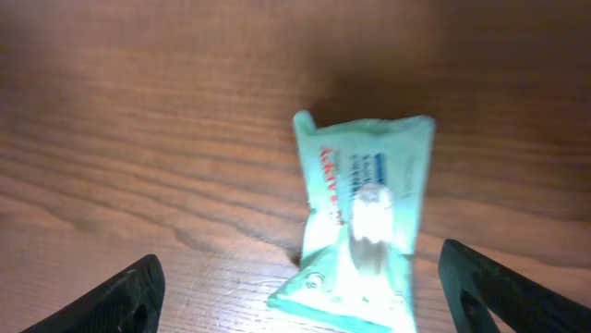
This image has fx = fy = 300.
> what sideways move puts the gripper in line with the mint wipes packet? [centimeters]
3.6 to the right
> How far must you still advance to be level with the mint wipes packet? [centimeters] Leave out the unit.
6.9
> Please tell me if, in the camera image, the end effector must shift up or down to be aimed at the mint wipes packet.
up
